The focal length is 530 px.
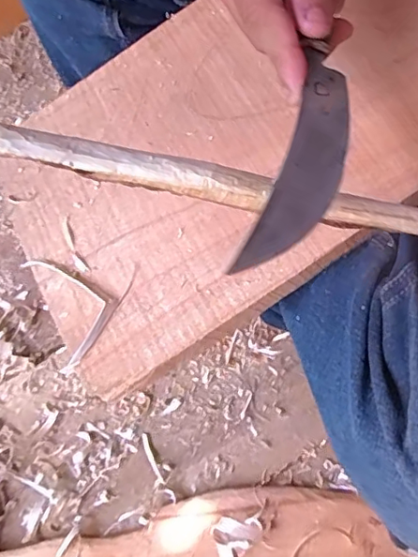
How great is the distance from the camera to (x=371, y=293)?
277mm

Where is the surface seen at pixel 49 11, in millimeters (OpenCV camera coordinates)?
(-111, -193, 380)

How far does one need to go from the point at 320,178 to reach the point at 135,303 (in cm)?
16.8

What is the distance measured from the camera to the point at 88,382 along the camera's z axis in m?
0.336

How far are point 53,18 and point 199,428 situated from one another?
13.54 inches

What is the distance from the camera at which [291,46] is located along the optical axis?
0.206 m

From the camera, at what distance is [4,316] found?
52.0 centimetres

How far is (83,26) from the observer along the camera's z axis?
14.37 inches

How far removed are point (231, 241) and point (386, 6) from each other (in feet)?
0.576

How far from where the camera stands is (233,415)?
1.588ft

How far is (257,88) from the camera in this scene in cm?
32.1

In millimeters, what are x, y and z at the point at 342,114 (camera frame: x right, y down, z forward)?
(56, -69, 208)

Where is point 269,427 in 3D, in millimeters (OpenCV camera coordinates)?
(57, 120, 477)

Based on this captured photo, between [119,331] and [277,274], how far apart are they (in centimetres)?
9.9

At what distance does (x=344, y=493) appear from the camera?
447 mm

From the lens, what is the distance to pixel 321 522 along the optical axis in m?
0.444

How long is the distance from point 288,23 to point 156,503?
393 millimetres
